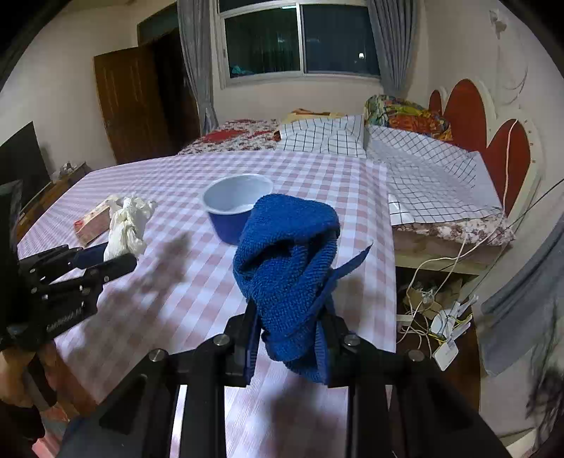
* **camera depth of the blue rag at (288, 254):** 4.2 in
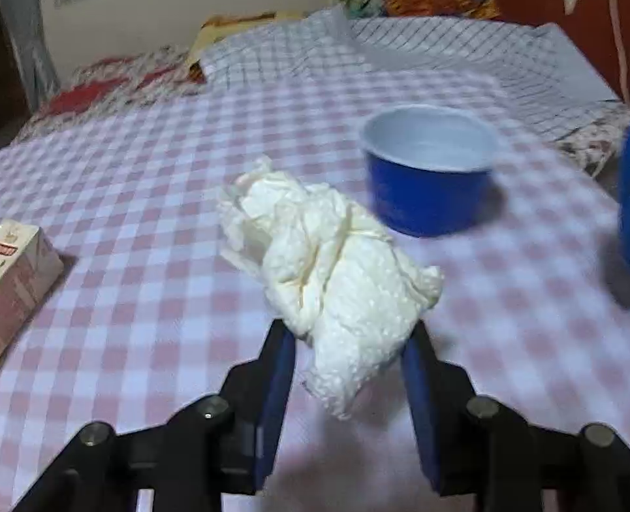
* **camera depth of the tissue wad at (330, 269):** 4.7 in
